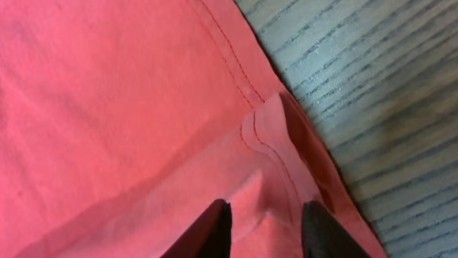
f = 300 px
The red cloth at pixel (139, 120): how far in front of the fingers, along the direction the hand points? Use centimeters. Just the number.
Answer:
6.9
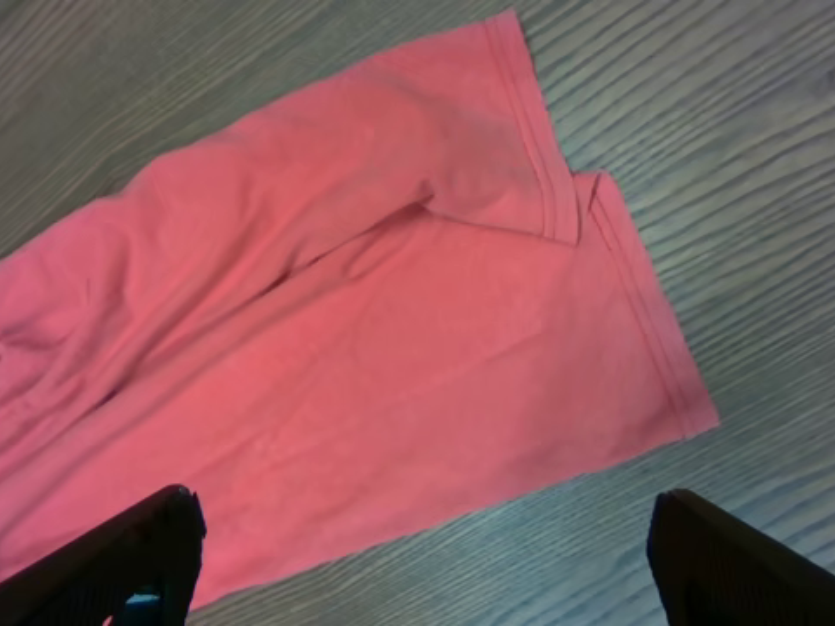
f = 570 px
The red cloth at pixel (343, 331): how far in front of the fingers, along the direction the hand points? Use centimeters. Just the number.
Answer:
23.3
